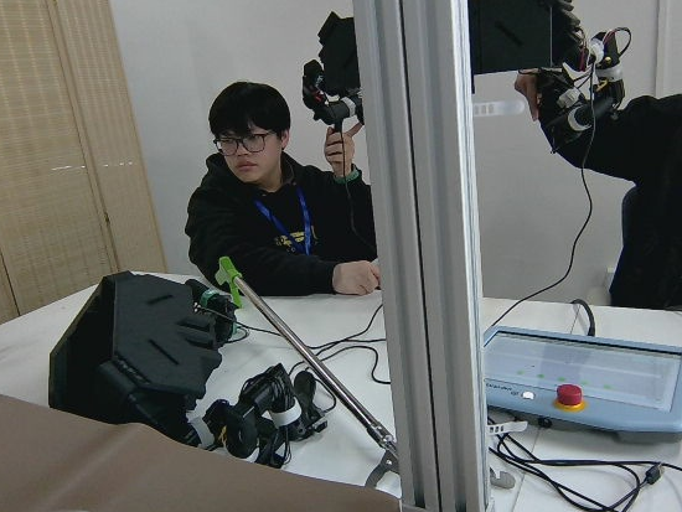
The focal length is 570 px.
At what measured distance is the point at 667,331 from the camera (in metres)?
0.923

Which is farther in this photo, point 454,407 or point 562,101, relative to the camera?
point 562,101

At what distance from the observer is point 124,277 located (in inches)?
34.52

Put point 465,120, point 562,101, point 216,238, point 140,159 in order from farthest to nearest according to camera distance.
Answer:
point 140,159, point 216,238, point 562,101, point 465,120

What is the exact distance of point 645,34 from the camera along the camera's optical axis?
1877mm

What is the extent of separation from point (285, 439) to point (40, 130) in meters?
1.732

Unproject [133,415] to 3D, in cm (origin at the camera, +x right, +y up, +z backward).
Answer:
(-25.6, -19.8, -71.1)

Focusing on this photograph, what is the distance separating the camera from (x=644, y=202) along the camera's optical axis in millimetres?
1312

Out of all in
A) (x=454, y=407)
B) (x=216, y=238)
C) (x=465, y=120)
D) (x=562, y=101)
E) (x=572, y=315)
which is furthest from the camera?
(x=216, y=238)

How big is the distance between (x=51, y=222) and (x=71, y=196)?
0.405ft

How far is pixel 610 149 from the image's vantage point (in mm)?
1314

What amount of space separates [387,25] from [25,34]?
2.000 meters

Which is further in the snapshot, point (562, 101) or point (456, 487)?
point (562, 101)

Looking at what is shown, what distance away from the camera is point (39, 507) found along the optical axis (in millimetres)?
529

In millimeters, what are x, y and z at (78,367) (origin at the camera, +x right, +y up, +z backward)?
(-356, -152, -783)

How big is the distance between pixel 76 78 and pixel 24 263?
68.8 centimetres

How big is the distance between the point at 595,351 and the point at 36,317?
1.181 m

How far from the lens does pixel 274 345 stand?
41.34 inches

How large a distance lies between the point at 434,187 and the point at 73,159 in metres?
2.041

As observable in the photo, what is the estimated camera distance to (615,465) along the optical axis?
2.091 feet

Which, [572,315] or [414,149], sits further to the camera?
[572,315]

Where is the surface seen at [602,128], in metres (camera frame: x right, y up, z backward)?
(0.573, 0.280, -1.250)

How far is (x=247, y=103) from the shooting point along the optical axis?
55.62 inches
